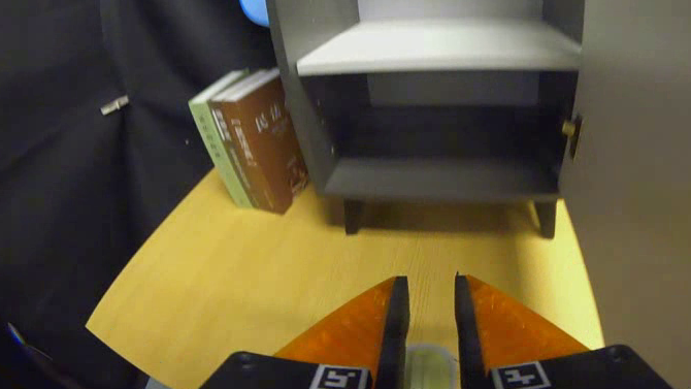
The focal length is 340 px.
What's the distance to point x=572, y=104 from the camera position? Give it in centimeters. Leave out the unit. 28.5
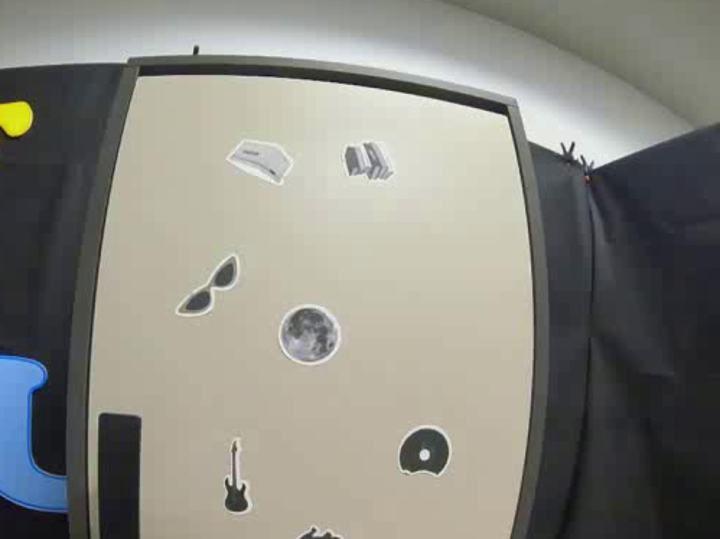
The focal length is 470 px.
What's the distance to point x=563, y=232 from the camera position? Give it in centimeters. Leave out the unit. 107.6
